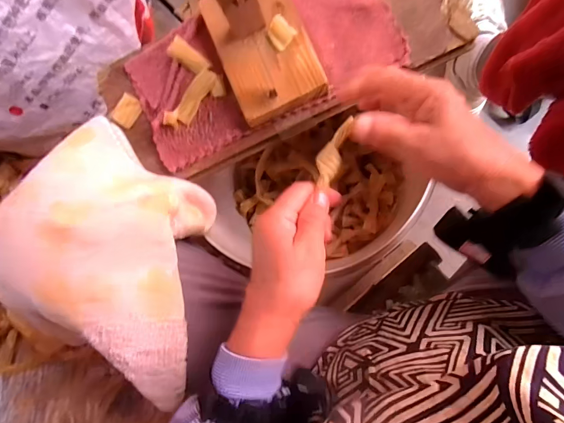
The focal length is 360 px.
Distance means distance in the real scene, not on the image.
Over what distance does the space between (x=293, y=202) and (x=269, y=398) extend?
0.153m

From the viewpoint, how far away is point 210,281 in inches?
14.08

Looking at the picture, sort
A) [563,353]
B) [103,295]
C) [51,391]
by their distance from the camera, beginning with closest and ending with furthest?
1. [563,353]
2. [103,295]
3. [51,391]

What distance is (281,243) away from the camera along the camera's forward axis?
26.7 cm

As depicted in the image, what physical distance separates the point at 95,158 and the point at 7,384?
0.522 m

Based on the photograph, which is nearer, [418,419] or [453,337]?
[418,419]

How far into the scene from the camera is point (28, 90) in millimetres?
546

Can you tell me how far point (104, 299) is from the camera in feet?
0.986

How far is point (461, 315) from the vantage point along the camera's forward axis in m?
0.303

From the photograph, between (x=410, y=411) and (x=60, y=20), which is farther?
(x=60, y=20)

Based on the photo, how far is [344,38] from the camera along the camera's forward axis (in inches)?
14.77

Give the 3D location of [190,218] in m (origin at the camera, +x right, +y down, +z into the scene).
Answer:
(-0.089, 0.008, 0.360)

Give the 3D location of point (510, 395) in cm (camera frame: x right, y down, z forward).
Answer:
(12.0, 9.7, 17.4)

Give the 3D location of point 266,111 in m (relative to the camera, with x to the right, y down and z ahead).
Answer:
(-0.014, -0.100, 0.371)

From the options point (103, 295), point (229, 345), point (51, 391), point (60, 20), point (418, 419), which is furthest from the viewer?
point (51, 391)

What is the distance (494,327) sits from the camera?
285 millimetres

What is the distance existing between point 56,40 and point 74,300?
40.8cm

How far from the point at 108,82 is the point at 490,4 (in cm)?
58.2

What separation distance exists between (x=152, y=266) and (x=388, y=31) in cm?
32.0

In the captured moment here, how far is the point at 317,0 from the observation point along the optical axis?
1.265 ft

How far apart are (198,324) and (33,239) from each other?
14.7cm

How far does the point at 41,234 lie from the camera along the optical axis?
0.285m

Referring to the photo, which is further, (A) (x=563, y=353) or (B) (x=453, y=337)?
(B) (x=453, y=337)
